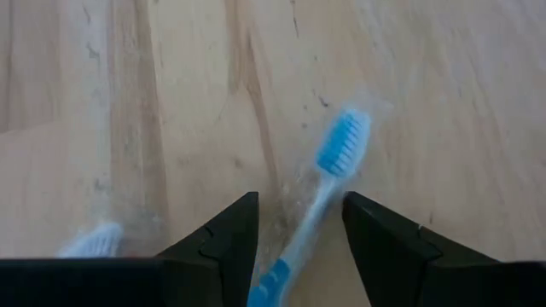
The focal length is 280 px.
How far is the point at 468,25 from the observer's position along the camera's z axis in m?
0.118

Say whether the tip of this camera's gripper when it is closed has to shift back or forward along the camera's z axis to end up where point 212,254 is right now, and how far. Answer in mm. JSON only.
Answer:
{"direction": "back", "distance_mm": 50}

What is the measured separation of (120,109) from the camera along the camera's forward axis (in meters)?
0.121

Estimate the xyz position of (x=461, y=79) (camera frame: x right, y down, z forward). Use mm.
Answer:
(78, -31, 114)

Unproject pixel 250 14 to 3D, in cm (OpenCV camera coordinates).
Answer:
(-1.1, -6.4, 12.6)

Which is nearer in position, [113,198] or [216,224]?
[216,224]

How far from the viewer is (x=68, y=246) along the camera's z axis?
111mm

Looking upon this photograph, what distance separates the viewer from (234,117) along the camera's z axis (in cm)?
11.7

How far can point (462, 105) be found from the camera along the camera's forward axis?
0.112 metres

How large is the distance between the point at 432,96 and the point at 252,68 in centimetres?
7.7

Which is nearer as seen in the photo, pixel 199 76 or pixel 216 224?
pixel 216 224

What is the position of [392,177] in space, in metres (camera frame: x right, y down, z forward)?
(0.046, 0.009, 0.108)

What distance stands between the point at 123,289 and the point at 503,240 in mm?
124

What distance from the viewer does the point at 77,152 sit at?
0.389 ft

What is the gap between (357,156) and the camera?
10.9 cm

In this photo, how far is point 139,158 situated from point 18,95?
0.224 ft

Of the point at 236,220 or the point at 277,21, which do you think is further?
the point at 277,21

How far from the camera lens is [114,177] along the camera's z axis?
11.5 centimetres

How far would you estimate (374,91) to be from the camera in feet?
0.378

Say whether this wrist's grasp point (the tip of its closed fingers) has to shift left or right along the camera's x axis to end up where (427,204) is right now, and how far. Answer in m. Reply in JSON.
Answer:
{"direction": "right", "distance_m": 0.048}

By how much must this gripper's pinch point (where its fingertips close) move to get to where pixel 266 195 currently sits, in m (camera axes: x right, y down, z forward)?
(-0.014, -0.002, 0.001)

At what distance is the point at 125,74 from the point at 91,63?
0.061 feet

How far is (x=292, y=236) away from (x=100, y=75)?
0.112 m

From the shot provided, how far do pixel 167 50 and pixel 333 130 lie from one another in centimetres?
8.3

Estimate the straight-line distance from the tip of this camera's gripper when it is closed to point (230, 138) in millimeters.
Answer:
39
